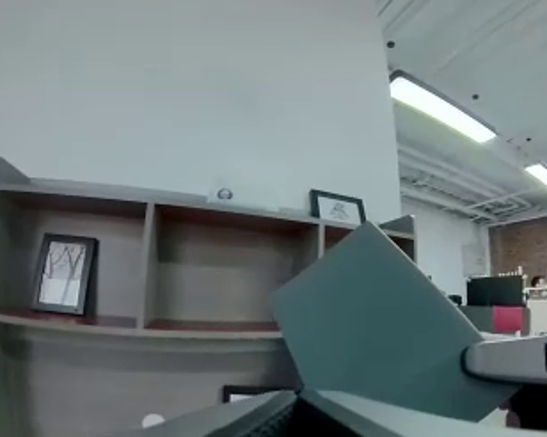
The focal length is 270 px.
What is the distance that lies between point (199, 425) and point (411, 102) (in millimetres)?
2120

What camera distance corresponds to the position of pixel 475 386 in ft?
0.44

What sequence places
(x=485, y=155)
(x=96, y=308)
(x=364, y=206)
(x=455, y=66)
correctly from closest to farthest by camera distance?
1. (x=96, y=308)
2. (x=364, y=206)
3. (x=455, y=66)
4. (x=485, y=155)

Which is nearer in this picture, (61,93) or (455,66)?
(61,93)

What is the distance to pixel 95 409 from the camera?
1.352ft

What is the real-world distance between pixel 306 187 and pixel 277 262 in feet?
0.67

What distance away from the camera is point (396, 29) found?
1.62 metres

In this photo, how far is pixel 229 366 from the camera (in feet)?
1.69

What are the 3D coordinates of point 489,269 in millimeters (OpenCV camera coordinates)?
(4090, 857, 4149)

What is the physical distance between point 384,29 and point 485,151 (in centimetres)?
216.3

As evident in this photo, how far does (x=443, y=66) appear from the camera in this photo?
5.835ft

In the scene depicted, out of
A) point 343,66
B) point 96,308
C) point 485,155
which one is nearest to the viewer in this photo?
point 96,308

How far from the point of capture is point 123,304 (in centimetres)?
49.0

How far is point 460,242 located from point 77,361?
213.32 inches

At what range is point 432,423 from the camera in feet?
0.20

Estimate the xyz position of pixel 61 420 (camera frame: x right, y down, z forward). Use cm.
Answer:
(-45.0, 39.6, 38.1)

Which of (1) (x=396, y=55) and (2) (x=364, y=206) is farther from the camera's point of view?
(1) (x=396, y=55)

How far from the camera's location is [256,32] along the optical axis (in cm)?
75.0

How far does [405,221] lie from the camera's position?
24.34 inches

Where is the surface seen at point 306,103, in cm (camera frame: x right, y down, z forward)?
(8.9, -32.5, 73.7)

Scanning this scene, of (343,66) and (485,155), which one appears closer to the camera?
(343,66)

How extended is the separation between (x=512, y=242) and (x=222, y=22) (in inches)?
215.03

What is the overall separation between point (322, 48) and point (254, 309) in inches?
32.45
